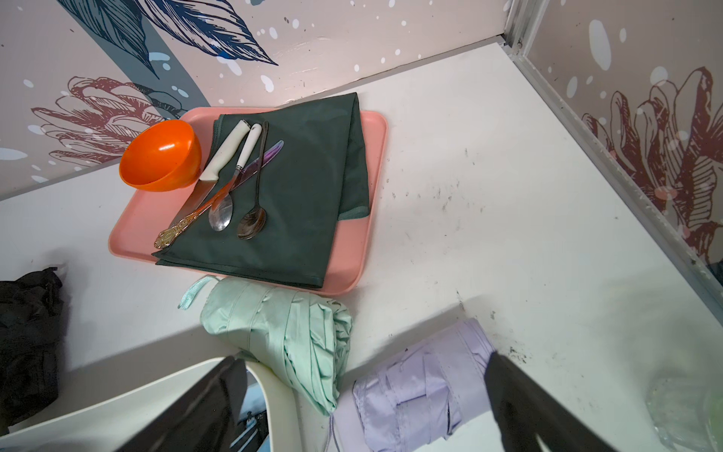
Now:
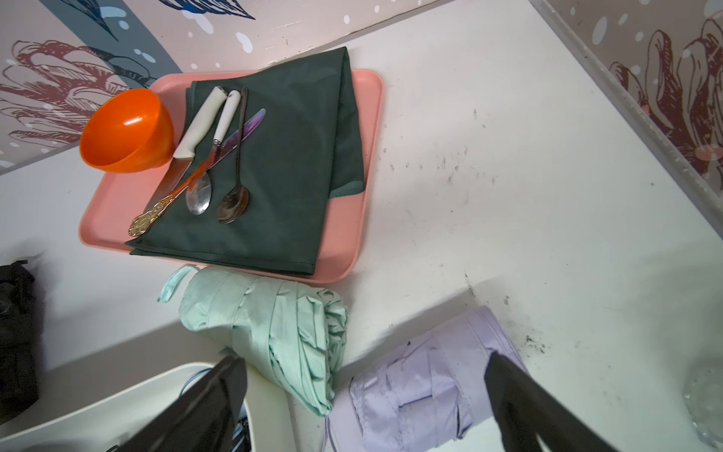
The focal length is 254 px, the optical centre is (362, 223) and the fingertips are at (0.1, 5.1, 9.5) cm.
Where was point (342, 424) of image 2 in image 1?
[345, 422]
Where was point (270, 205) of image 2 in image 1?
[285, 225]
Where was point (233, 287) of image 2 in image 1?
[252, 294]
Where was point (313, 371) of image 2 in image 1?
[322, 370]
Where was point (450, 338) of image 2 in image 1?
[442, 344]
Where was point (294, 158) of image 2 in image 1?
[308, 184]
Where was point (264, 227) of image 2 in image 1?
[279, 244]
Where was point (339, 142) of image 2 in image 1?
[347, 172]
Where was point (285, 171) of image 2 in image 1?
[299, 195]
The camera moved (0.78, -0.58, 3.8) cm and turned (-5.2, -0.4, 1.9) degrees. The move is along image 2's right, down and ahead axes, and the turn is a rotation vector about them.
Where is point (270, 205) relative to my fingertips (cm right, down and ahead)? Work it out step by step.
Same point in image 1: (285, 225)
Lens distortion: small
Without the rotation = (285, 225) rotated by (5.2, 0.4, -1.9) degrees = (286, 204)
Parallax in x = 286 − 270 = 16 px
Pixels from centre = 286 − 362 = -76 px
Depth = (focal length × move right − pixels from centre × move ahead) ÷ parallax = (254 × 0.78 − (-76) × 3.8) ÷ 16 = (198.12 − (-288.8)) ÷ 16 = 486.92 ÷ 16 = 30.4 cm
Right of the camera ≈ -11.1 cm
Down from the camera ≈ -2.0 cm
From the fingertips = (right, down, depth) − fingertips = (-11.1, -2.0, 30.4) − (0.1, 5.1, 9.5) = (-11.2, -7.1, 20.9) cm
If I closed now, would that point be between the fingertips? no
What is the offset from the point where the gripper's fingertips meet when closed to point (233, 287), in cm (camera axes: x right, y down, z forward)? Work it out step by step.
Same point in image 1: (252, 294)
Lens distortion: small
Without the rotation = (252, 294) rotated by (5.2, 0.4, -1.9) degrees = (258, 273)
Parallax in x = 258 − 233 = 25 px
Pixels from centre = 258 − 362 = -104 px
Depth = (focal length × move right − pixels from centre × move ahead) ÷ parallax = (254 × 0.78 − (-104) × 3.8) ÷ 25 = (198.12 − (-395.2)) ÷ 25 = 593.32 ÷ 25 = 23.7 cm
Right of the camera ≈ -12.1 cm
Down from the camera ≈ 5.5 cm
From the fingertips = (right, down, depth) − fingertips = (-12.1, 5.5, 23.7) − (0.1, 5.1, 9.5) = (-12.2, 0.4, 14.2) cm
If I closed now, would that point be between the fingertips? no
